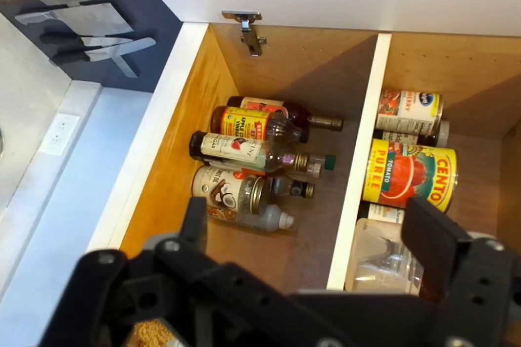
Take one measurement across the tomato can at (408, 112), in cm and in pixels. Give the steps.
Real size ≈ 7.2 cm
Endpoints: (406, 133), (412, 91)
Apparent size = √((412 − 406)² + (133 − 91)²) = 42 px
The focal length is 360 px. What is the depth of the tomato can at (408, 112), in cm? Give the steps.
Distance = focal length × real size / apparent size = 360 × 7.2 / 42 = 61.7 cm
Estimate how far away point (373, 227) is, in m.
0.441
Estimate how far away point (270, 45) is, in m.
0.649
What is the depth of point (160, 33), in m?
0.734
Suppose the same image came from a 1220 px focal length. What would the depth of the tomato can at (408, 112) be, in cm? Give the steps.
Distance = focal length × real size / apparent size = 1220 × 7.2 / 42 = 209.1 cm
